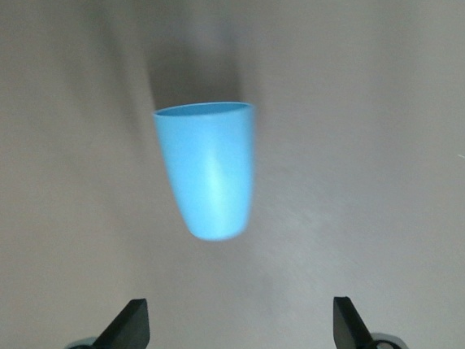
Prompt: Is the gripper pointing at the cup located at (208,168) tightly enough, meaning within 3 cm? True or false?
Response: false

Prompt: Project the fingertip-to-cup located at (208,168) vector onto the approach axis: how long is it? I need it in cm. Number only.
Response: 6.3

